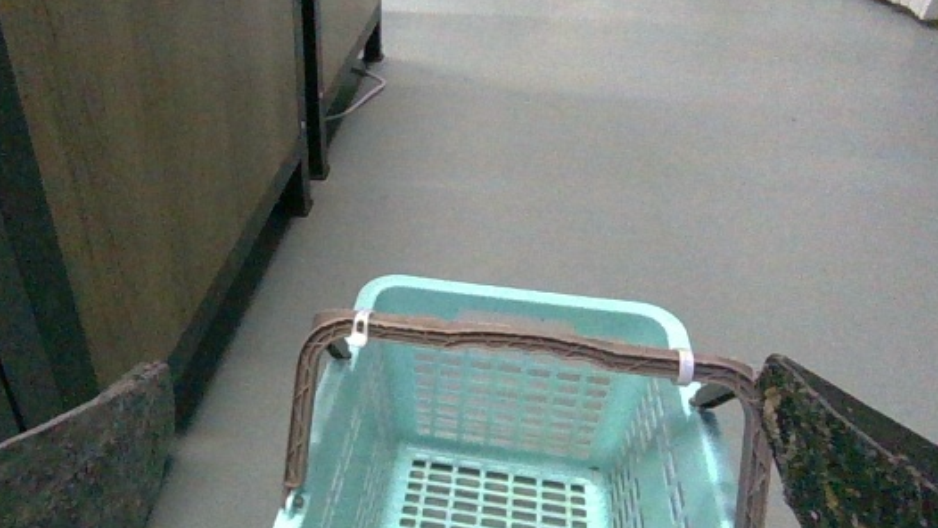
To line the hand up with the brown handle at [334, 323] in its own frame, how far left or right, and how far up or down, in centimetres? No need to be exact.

left by 4; down by 21

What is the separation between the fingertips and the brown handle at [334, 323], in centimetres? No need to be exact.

35

